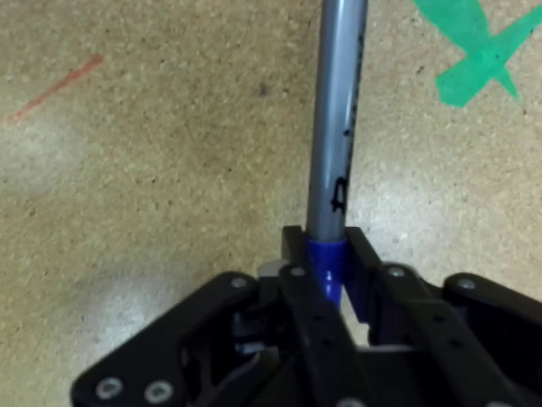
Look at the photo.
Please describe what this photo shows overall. A black gripper is holding a grey marker by its blue end over a speckled tan surface. A piece of green tape in a cross shape is in the upper right, and there is a red streak on the upper left.
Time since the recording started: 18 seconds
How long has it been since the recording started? 18 seconds
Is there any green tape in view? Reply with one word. Yes
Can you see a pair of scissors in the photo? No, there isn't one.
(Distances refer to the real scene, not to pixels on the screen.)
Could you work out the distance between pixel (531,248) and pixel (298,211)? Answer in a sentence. It comes to 0.135m.
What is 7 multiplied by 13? It's 91.
